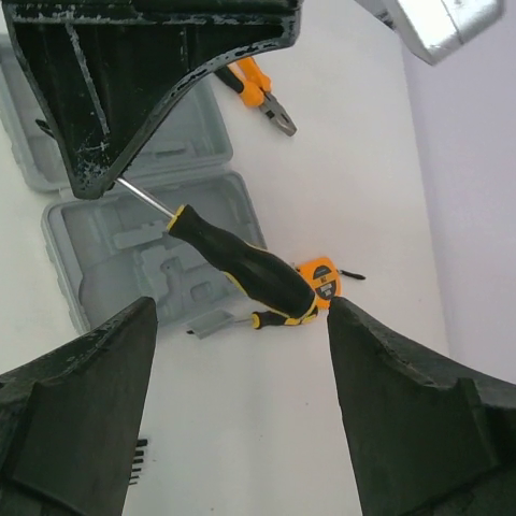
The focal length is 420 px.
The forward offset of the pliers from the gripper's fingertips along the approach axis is 38 cm.
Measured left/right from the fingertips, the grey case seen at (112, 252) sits 11 cm left.
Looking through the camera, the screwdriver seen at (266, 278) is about 20 cm away.
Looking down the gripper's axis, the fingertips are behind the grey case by 14 cm.
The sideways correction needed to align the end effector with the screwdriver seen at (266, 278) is 1 cm right.
